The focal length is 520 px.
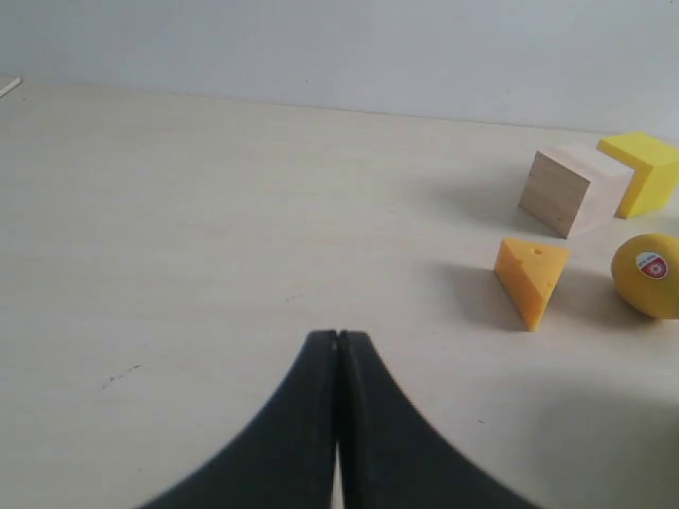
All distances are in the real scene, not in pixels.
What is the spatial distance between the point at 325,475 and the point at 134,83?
669mm

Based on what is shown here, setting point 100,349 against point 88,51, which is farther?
point 88,51

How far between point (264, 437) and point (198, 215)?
0.389 metres

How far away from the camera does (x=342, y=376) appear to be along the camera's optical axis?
0.095m

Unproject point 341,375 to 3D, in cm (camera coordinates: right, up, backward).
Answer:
(0.1, -2.6, -9.5)

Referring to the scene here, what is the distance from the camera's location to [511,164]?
577mm

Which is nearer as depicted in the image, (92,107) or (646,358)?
(646,358)

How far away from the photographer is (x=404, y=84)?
2.142 feet

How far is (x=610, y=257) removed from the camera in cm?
44.9

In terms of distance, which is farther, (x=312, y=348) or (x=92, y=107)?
(x=92, y=107)

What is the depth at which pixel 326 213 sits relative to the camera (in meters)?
0.466

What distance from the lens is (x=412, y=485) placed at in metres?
0.063

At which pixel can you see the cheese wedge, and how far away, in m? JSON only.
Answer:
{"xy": [529, 278], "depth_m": 0.358}

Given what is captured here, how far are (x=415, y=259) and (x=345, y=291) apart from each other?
7.3 cm

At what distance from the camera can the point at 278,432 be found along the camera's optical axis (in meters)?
0.076

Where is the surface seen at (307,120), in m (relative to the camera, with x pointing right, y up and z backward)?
(-0.036, 0.133, -0.626)

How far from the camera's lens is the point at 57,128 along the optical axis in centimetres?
55.0

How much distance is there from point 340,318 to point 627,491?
0.619 ft
